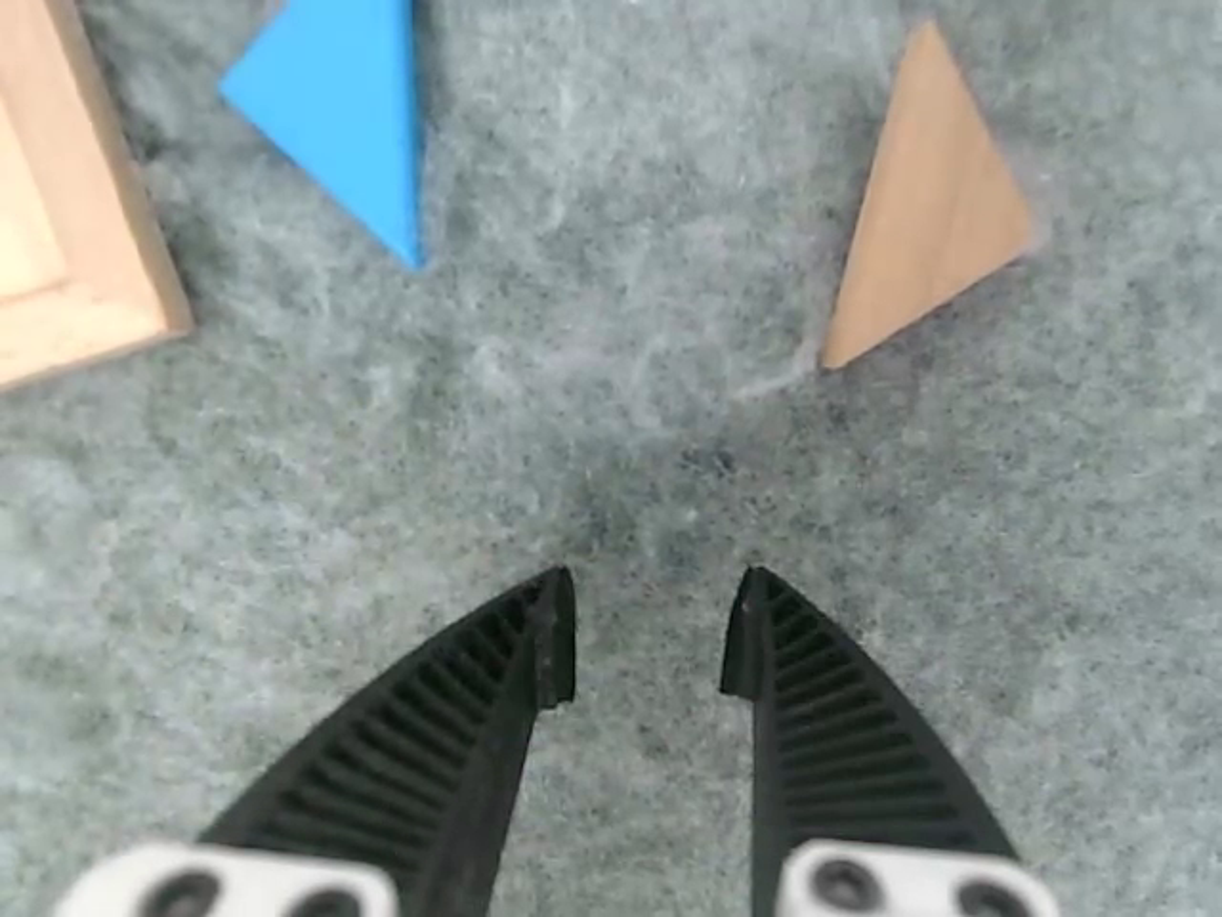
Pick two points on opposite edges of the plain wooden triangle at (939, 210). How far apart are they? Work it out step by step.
Physical size: about 2.4 cm
Edges: (866, 191), (1032, 235)
Size in pixels = sqrt((1032 - 866)^2 + (235 - 191)^2) = 172 px
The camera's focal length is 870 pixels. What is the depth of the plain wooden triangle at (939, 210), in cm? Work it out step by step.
Distance from the camera = focal length * physical size / size in pixels = 870 * 2.4 / 172 = 12.1 cm
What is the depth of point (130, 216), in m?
0.12
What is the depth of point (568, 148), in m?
0.13
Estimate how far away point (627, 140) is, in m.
0.13
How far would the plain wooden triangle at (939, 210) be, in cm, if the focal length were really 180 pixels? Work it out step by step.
Distance from the camera = focal length * physical size / size in pixels = 180 * 2.4 / 172 = 2.5 cm
